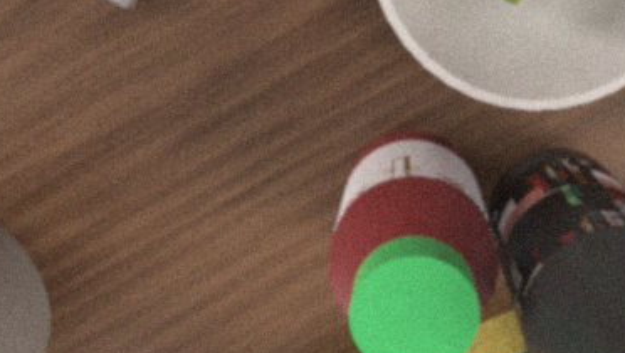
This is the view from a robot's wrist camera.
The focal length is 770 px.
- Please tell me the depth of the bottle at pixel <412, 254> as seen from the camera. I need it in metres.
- ~0.173 m
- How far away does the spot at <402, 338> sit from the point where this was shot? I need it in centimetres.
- ~17.8 cm
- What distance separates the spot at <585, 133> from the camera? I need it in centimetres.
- ~25.5 cm
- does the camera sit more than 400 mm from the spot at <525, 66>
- no
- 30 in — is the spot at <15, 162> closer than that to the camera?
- yes
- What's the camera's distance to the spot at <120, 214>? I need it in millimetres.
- ~283 mm
